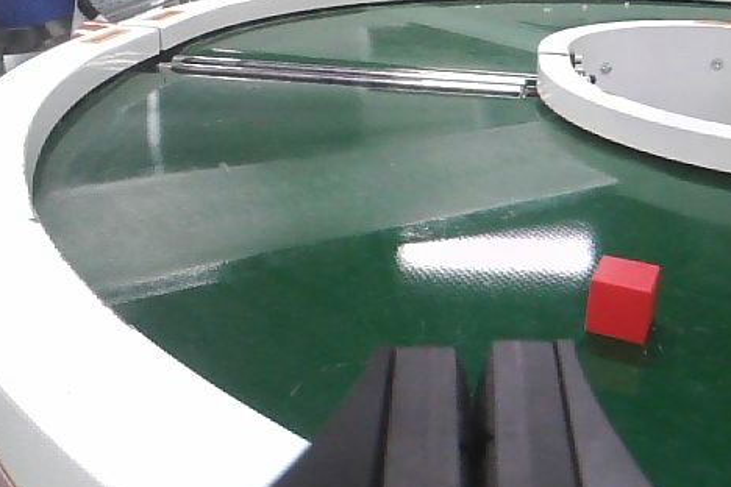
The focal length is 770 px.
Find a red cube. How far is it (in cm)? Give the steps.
Pixel: (624, 284)
Opposite edges: (614, 336), (630, 259)
Size in pixels = √((630 - 614)² + (336 - 259)²) = 79 px
Real size ≈ 4.6 cm
Distance from the camera = focal length × real size / size in pixels = 770 × 4.6 / 79 = 44.8 cm
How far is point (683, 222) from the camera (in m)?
0.596
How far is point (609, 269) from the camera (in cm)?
45.3
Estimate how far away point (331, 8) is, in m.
1.382
